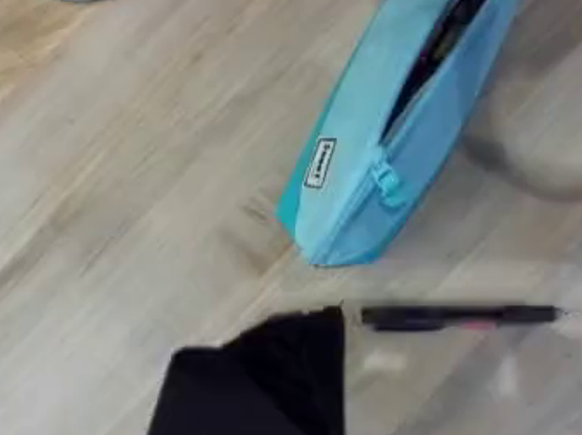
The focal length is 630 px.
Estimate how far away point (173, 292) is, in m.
0.43
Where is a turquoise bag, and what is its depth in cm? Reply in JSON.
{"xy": [382, 138], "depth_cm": 35.2}
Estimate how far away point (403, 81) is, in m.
0.35
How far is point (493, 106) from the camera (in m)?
0.44
